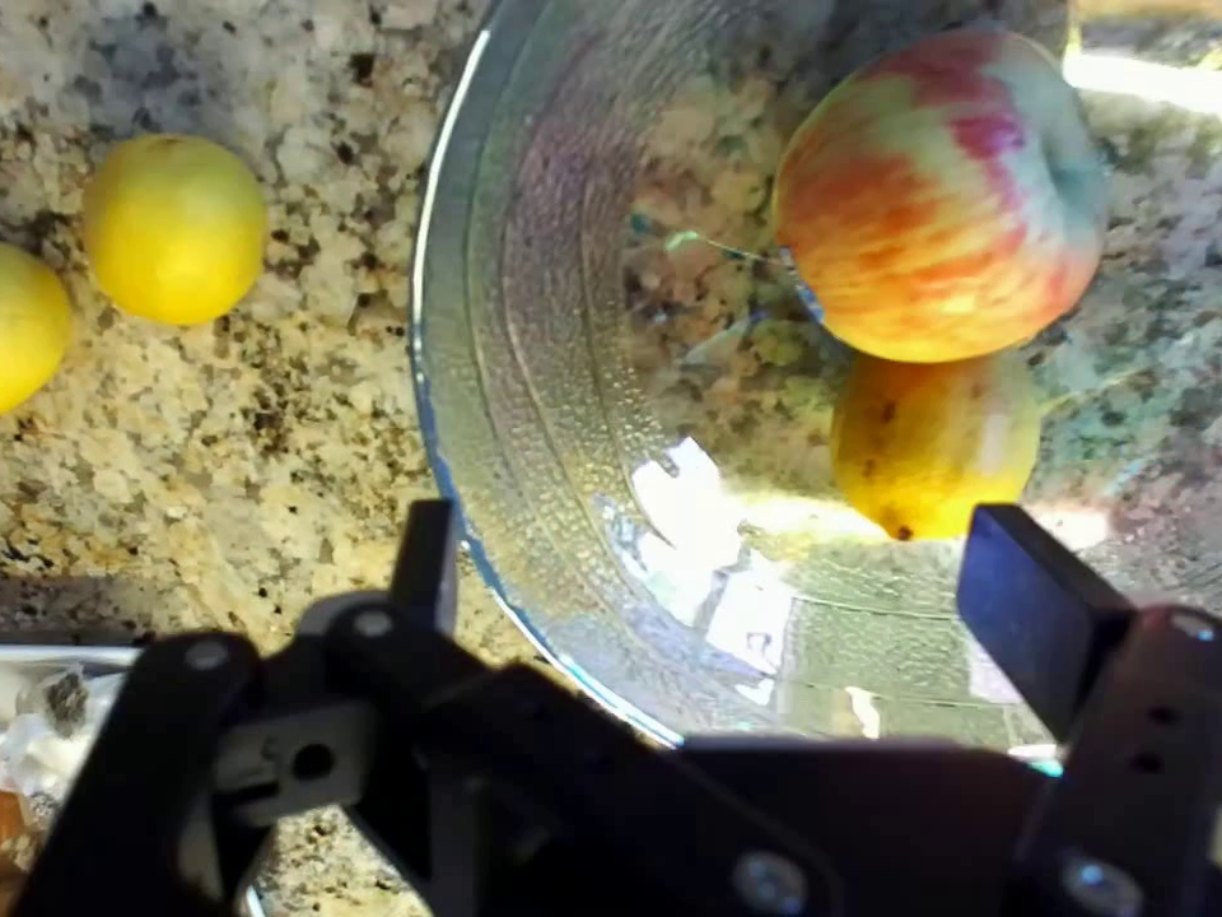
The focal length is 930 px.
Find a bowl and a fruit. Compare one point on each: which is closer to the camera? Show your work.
Bowl: at (632, 364), depth: about 33.5 cm
Fruit: at (937, 199), depth: about 21.0 cm
Comparison: 21.0 < 33.5
Closer: fruit
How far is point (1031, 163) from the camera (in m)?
0.21
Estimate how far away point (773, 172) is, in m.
0.29
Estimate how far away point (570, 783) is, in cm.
8.2
